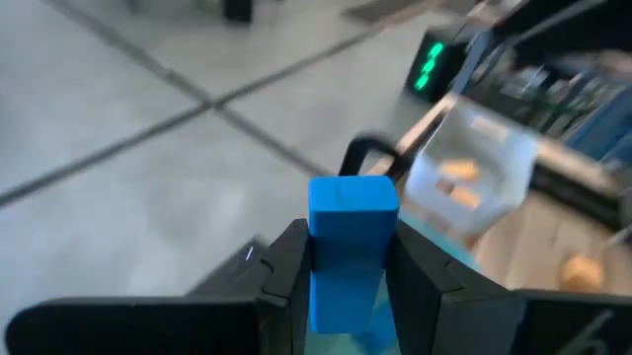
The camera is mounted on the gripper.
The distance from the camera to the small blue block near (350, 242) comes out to 0.3 ft.
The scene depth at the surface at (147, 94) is 6.3 ft.
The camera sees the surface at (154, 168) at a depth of 5.0 ft.
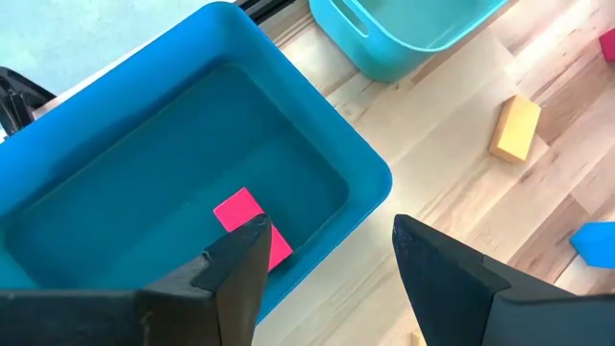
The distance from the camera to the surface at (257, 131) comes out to 0.9 ft.
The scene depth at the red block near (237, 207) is 0.8 ft.
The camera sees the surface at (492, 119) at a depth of 1.0 ft.
